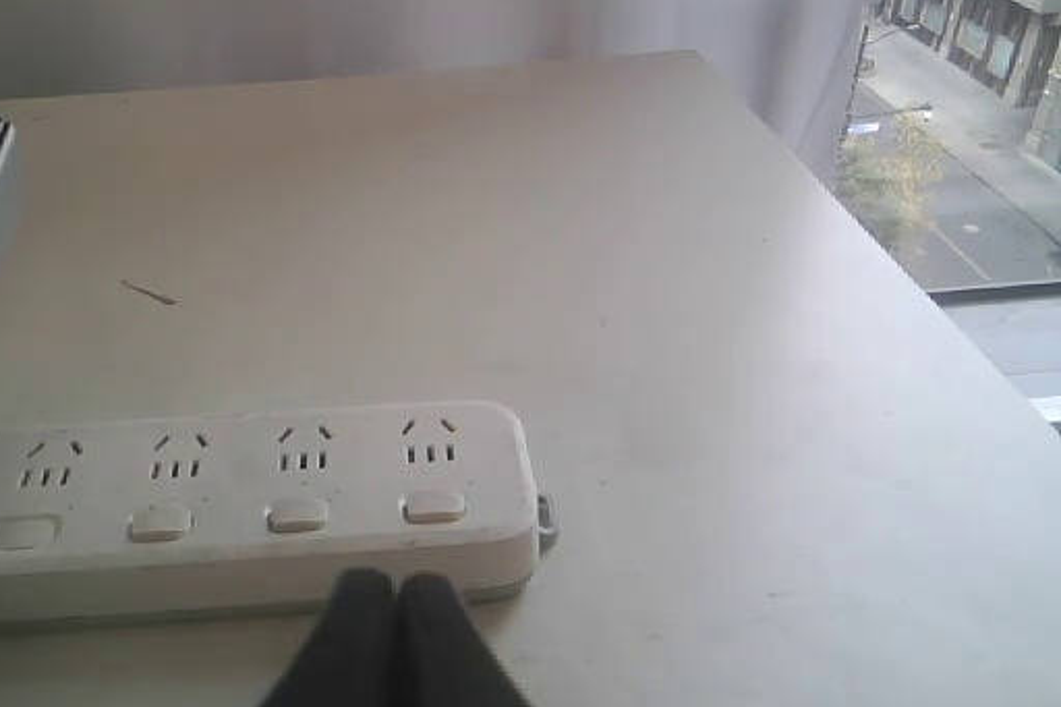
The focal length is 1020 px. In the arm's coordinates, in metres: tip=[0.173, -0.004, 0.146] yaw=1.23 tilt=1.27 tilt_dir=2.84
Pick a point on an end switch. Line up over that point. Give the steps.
End switch: pixel (436, 506)
Spot straight below the gripper: below the picture
Gap right in the picture: about 0.002 m
Gap up in the picture: about 0.128 m
Picture right, in the arm's axes = (cos(yaw), sin(yaw)) = (cos(1.23), sin(1.23)) = (0.334, 0.942)
Picture up, in the arm's axes = (-sin(yaw), cos(yaw)) = (-0.942, 0.334)
Move = gap right * picture right + gap up * picture up = 0.002 * (0.334, 0.942) + 0.128 * (-0.942, 0.334) = (-0.120, 0.045) m
New position = tip + move = (0.173, -0.004) + (-0.120, 0.045) = (0.053, 0.041) m
Length of the move = sqrt((-0.120)^2 + 0.045^2) = 0.128 m
Lined up before the move (within 0.02 m)? 0.128 >= 0.02, so no
